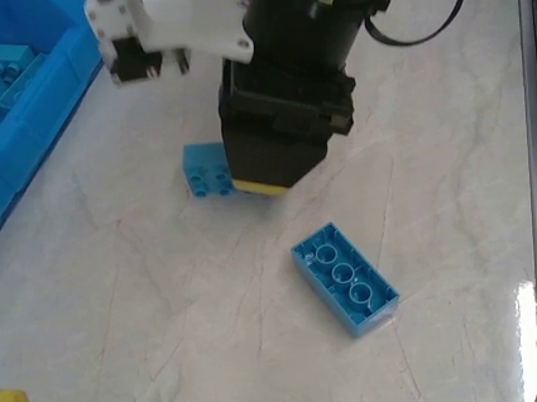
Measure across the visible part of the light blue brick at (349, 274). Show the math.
Physical span: about 3.4 cm
Endpoints: (322, 297), (365, 261)
Apparent span = sqrt((365 - 322)^2 + (297 - 261)^2) = 56 px
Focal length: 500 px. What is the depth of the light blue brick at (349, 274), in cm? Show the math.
Distance = focal length * physical span / apparent span = 500 * 3.4 / 56 = 30.4 cm
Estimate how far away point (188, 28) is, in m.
0.23
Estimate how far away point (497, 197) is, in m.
0.33
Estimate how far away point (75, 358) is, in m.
0.31
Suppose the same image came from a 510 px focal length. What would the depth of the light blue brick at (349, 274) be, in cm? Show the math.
Distance = focal length * physical span / apparent span = 510 * 3.4 / 56 = 31.0 cm
